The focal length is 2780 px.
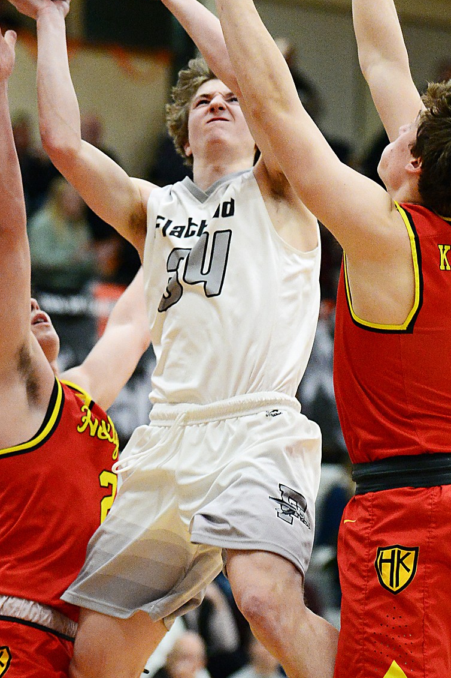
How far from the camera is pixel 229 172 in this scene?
29.6 feet

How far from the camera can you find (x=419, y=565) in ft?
23.9

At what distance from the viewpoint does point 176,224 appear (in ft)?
28.8

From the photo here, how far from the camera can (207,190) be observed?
8.94m

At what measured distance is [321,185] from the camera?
24.2 ft

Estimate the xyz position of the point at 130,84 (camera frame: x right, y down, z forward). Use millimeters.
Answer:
(-1048, -2792, 30616)

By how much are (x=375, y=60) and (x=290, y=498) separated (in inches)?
58.9

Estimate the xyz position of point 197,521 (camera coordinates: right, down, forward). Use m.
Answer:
(-0.08, 0.51, 7.87)

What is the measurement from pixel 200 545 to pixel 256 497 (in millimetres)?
494

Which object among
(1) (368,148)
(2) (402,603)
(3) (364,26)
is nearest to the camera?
(2) (402,603)

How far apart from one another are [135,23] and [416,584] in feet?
84.4

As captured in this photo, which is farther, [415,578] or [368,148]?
[368,148]

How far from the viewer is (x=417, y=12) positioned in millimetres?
36076

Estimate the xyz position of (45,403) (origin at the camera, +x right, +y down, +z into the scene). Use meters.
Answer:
(-0.57, 0.20, 8.80)

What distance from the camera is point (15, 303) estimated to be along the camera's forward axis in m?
8.51

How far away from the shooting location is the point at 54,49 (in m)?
8.87

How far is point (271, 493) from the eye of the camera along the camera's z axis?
789 cm

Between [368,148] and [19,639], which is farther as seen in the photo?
[368,148]

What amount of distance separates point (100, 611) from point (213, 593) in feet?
31.3

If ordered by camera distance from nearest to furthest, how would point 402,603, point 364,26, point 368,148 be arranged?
point 402,603
point 364,26
point 368,148

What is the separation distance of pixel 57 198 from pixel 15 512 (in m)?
16.1

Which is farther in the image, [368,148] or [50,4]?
[368,148]

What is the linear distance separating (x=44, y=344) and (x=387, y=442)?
212 centimetres
